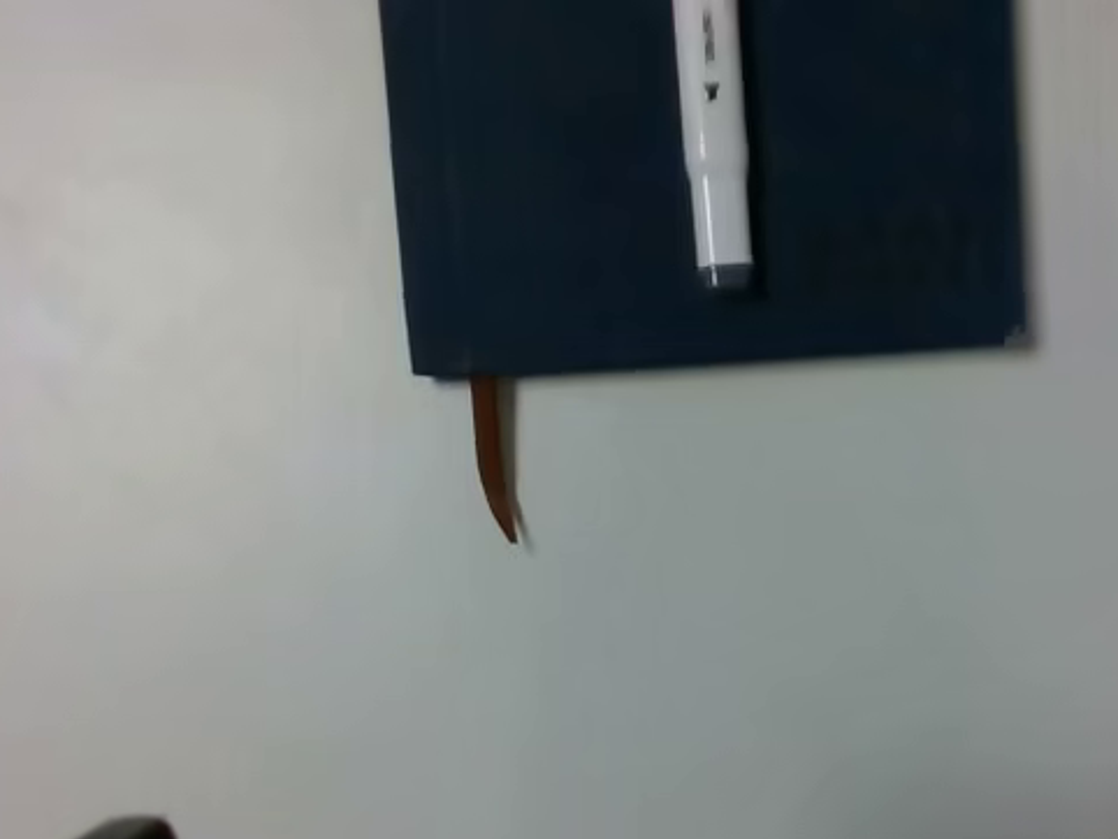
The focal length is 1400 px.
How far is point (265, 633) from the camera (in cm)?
37.4
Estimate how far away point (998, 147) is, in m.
0.355
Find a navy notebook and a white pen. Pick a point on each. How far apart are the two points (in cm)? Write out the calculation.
Navy notebook: at (539, 179), depth ~ 35.2 cm
White pen: at (710, 63), depth ~ 33.7 cm
Offset across the image ~ 4.9 cm
Depth offset = 35.2 - 33.7 = 1.5 cm
Straight-line distance = sqrt(offset across the image**2 + depth offset**2) = sqrt(4.9**2 + 1.5**2) = 5.1 cm
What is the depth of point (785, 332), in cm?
35.4
